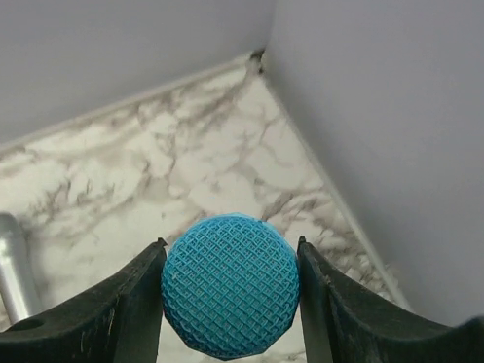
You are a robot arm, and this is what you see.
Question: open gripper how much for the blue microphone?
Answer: about 0.044 m

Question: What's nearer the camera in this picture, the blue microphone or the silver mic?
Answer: the blue microphone

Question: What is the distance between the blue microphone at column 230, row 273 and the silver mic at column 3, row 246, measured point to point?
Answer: about 0.399 m

